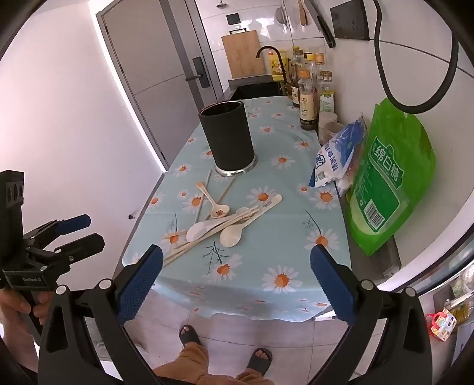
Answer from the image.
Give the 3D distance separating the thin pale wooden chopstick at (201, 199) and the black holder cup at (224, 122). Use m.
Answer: Just about 0.184 m.
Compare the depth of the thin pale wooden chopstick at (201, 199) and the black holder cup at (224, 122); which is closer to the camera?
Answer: That's the black holder cup.
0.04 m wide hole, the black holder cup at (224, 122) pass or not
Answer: No
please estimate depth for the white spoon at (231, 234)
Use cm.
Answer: The white spoon at (231, 234) sits about 33.2 cm away.
